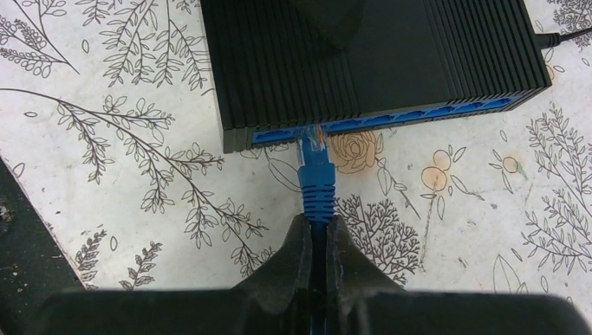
- How far does the surface at 417,115 lie from the point of view of this shot?
- The camera is 15.6 cm from the surface at 417,115.
- Camera distance of the surface at 477,103?
- 15.5 cm from the camera.
- From the camera, how far is the surface at 476,202?
- I'd say 16.7 cm.
- is the surface at 40,22 closer than 40 cm to the camera
- yes
- How far away does the surface at 448,91 sit from the point where this was shot?
- Somewhere near 14.5 cm.
- what depth is the surface at 43,139 at
- Somewhere near 14.6 cm.
- Estimate depth: the surface at 436,86.
- Somewhere near 14.4 cm.
